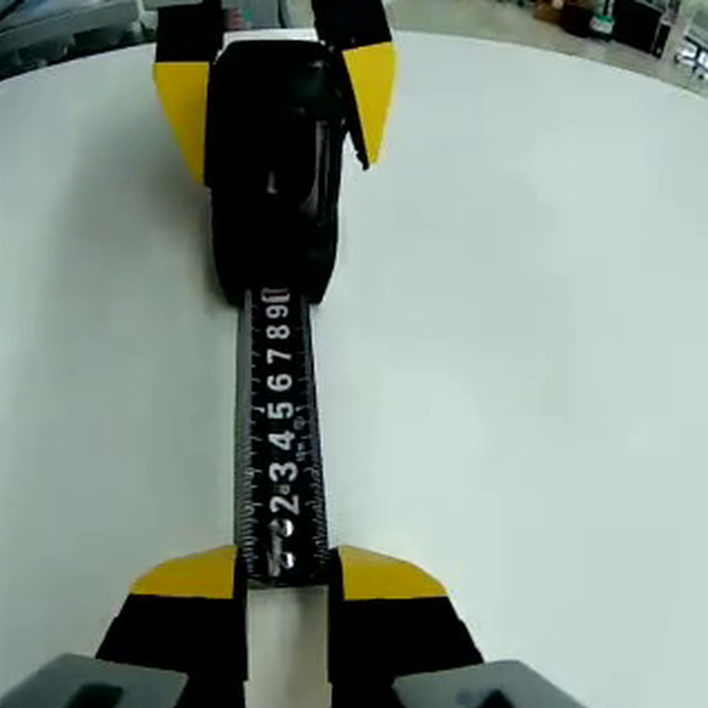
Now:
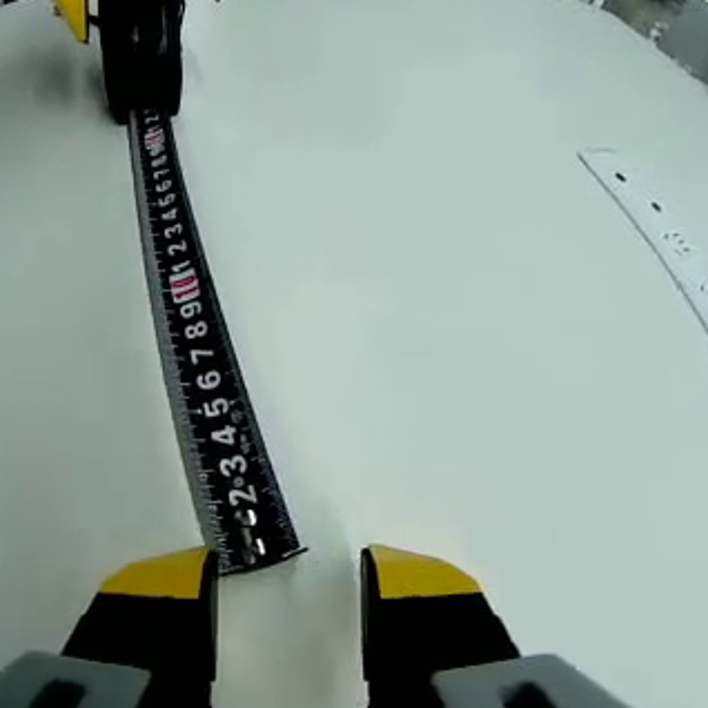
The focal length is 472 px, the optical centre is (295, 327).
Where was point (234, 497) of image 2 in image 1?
moved
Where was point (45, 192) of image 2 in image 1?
[114, 402]
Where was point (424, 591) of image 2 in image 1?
on the gripper
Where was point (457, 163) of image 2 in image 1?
[681, 422]
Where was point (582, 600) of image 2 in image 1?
out of view
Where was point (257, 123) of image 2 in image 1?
[437, 332]
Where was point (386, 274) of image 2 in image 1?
[574, 635]
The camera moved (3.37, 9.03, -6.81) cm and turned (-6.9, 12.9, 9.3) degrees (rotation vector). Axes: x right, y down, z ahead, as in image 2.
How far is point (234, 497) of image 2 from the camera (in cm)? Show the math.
In image 1: it moved, so can't triangulate
Estimated depth ≈ 13.2 cm
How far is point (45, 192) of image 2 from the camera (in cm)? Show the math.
In image 1: (114, 402)
Lens distortion: too large to triangulate
Estimated depth ≈ 21.0 cm
